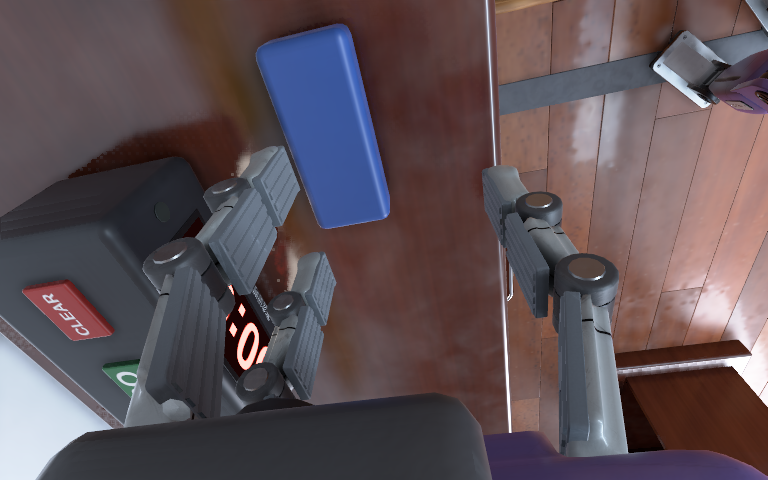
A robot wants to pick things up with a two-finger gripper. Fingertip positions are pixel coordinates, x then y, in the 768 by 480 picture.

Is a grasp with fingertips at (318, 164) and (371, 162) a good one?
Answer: No

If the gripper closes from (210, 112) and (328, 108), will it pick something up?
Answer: No

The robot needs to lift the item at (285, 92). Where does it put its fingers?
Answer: [[280, 140], [392, 117]]

